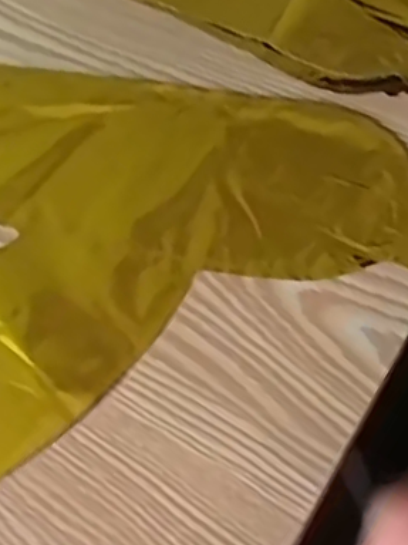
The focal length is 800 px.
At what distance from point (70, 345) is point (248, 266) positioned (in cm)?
8.8

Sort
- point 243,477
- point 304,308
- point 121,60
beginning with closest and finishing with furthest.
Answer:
point 243,477, point 304,308, point 121,60

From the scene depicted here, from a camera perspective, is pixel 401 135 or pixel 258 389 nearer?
pixel 258 389

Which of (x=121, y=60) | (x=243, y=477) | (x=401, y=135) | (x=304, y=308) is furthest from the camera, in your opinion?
(x=121, y=60)

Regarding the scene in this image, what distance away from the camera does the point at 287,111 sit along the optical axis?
41.9cm

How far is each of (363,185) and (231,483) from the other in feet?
0.515

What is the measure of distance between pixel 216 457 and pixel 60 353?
86mm

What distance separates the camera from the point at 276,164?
0.400m

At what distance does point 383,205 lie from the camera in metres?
0.383

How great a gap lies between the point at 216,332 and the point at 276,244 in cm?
5.3

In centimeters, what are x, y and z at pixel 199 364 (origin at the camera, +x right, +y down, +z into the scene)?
(-0.1, 4.0, 35.6)

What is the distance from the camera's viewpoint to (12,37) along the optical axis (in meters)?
0.472

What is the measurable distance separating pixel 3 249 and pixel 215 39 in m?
0.170

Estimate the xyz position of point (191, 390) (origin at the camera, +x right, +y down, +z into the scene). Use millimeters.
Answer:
(-5, 51, 351)

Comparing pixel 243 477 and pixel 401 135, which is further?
pixel 401 135

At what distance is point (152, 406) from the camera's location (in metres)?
0.349

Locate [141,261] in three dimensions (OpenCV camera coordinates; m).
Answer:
(-0.029, -0.006, 0.385)

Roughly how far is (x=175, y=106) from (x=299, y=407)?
18.1 cm

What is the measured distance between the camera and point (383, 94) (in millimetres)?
416

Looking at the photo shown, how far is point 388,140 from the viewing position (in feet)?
1.327

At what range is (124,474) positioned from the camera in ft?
1.102

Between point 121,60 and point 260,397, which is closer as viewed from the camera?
point 260,397

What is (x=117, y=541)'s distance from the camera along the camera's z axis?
0.323 meters
